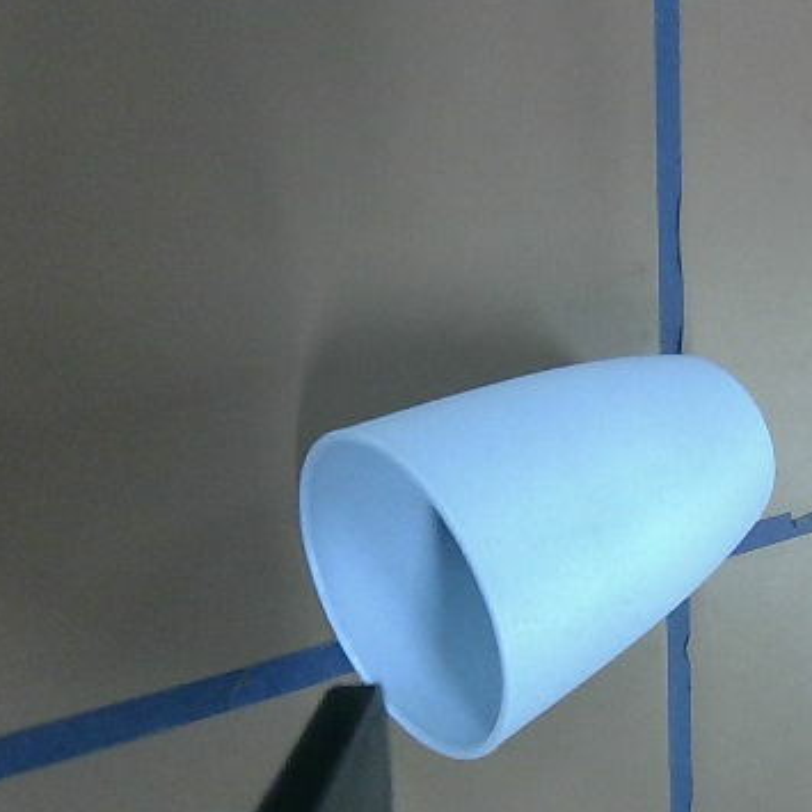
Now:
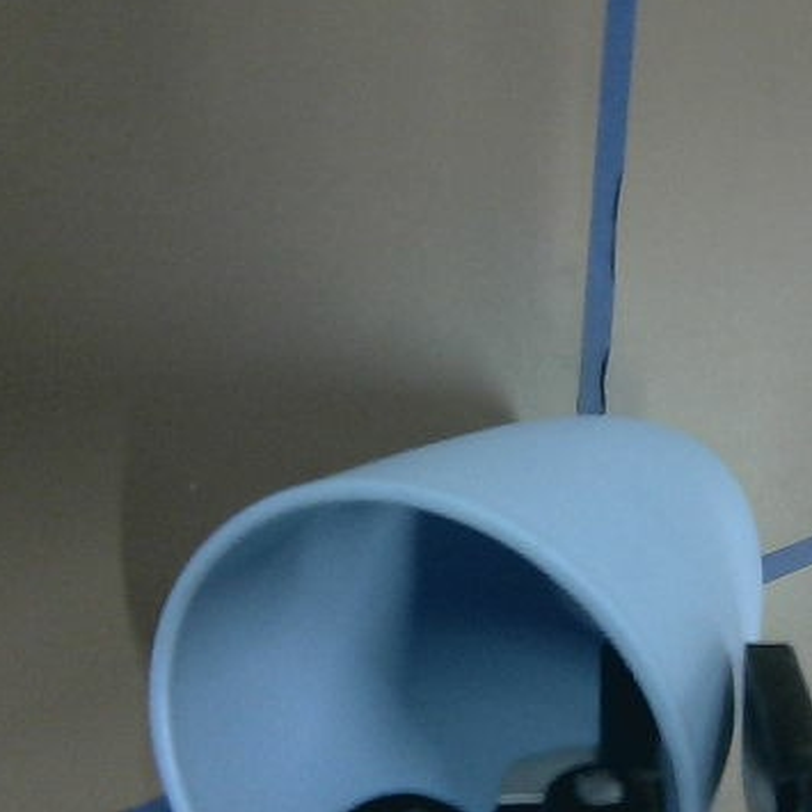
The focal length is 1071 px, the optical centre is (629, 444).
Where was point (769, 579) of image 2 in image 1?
out of view
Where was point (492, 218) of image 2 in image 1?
[579, 230]
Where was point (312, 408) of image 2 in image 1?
[457, 365]
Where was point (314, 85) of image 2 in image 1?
[446, 150]
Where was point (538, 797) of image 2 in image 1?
on the gripper
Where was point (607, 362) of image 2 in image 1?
[682, 333]
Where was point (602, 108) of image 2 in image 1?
[660, 145]
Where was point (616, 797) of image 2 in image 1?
on the gripper
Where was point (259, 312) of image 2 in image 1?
[418, 300]
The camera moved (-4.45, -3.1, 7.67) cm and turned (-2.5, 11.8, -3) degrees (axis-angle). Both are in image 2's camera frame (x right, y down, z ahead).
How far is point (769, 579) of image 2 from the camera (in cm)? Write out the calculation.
Same point in image 1: out of view, so can't triangulate
Estimated depth ≈ 33.5 cm
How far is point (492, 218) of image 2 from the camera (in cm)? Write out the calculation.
Same point in image 1: (579, 230)
Lens distortion: small
Without the rotation = (579, 230) rotated by (2.5, -11.8, 3) degrees = (364, 165)
Shift in x = 364 - 492 = -128 px
Pixels from centre = 364 - 629 = -265 px
Depth = (focal length * move right - pixels from centre * move ahead) / shift = (1071 * (-4.45) - (-265) * 7.67) / (-128) = (-4765.95 - (-2032.55)) / (-128) = -2733.4 / (-128) = 21.4 cm
